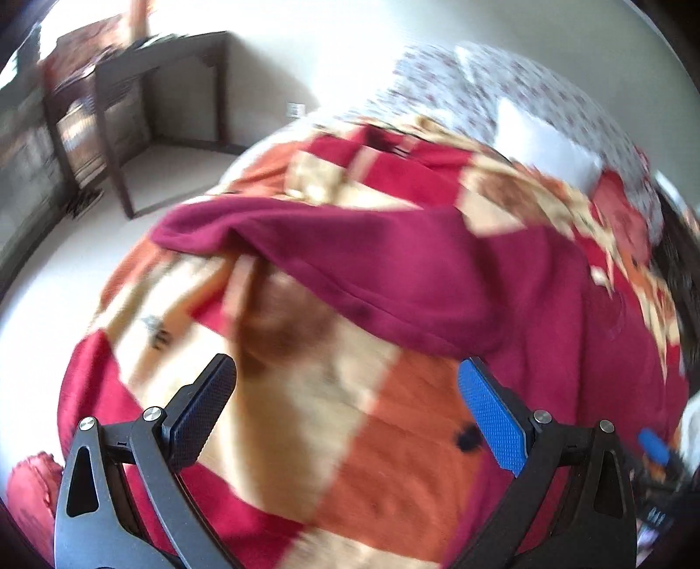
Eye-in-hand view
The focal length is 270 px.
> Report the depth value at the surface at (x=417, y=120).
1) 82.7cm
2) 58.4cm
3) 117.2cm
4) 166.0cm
2)
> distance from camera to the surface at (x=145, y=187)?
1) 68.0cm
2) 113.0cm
2)
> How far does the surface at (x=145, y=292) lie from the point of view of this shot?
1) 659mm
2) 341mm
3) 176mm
3)
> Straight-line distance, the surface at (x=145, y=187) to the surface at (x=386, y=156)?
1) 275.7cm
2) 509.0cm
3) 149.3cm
3)
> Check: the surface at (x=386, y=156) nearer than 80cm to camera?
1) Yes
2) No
1)
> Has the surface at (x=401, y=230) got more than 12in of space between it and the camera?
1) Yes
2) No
2)
